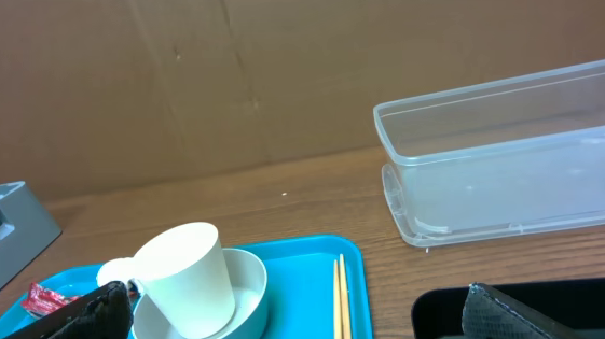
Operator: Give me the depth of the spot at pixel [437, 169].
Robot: 32.5 cm
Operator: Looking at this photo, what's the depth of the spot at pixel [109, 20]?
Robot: 55.9 cm
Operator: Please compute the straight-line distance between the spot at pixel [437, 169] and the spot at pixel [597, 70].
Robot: 29.5 cm
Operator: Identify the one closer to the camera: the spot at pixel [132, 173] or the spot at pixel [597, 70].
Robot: The spot at pixel [597, 70]
